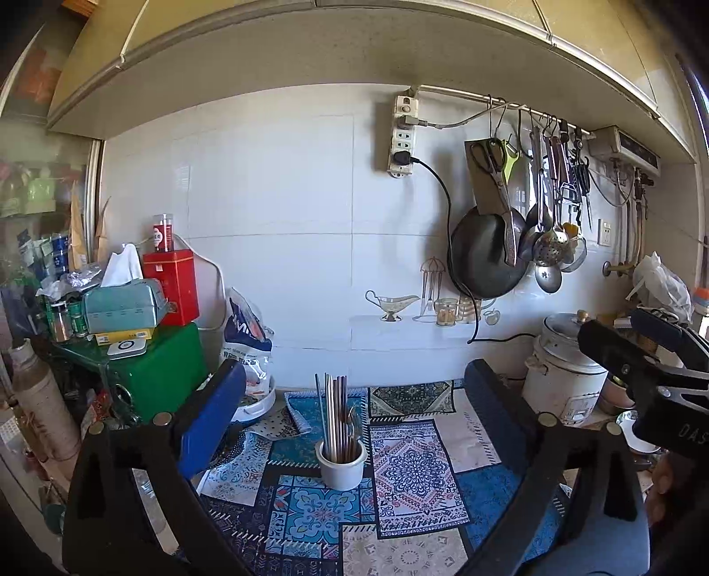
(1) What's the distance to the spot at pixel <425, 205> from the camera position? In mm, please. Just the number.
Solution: 613
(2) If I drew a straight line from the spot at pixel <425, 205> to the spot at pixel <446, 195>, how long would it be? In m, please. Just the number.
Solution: 0.059
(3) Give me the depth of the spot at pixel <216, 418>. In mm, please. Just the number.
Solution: 86
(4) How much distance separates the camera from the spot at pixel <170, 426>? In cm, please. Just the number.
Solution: 6.5
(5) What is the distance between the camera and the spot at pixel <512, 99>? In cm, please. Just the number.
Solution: 48.0
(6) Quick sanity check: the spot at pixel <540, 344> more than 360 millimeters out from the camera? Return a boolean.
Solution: true
